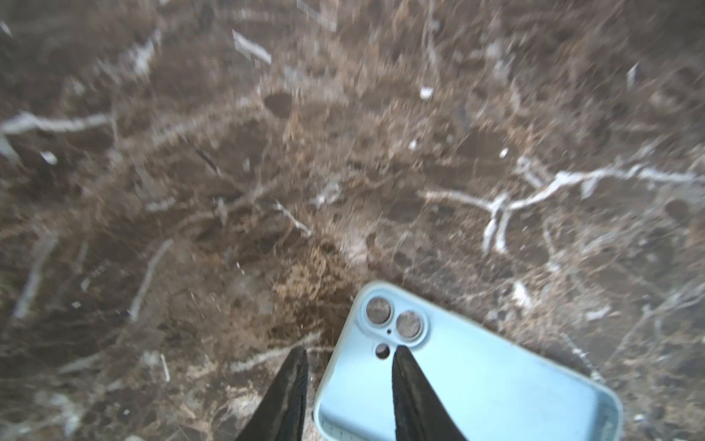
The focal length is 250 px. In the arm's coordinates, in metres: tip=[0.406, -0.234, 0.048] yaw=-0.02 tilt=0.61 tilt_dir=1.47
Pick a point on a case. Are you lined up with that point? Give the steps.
Case: at (469, 377)
Where the gripper would land, going straight down: (343, 335)
Offset right in the image: about 0.067 m
Offset up in the image: about -0.023 m
Image right, in the arm's axes = (cos(yaw), sin(yaw)) = (cos(-0.02), sin(-0.02)) = (1.000, -0.020)
Image up, in the arm's axes = (-sin(yaw), cos(yaw)) = (0.020, 1.000)
Move = offset right * image right + offset up * image up = 0.067 * (1.000, -0.020) + (-0.023) * (0.020, 1.000) = (0.067, -0.024) m
Target = tip + move = (0.406, -0.234) + (0.067, -0.024) = (0.473, -0.258) m
Length of the move = sqrt(0.067^2 + (-0.024)^2) = 0.071 m
Lined up (within 0.02 m)? 0.071 >= 0.02, so no
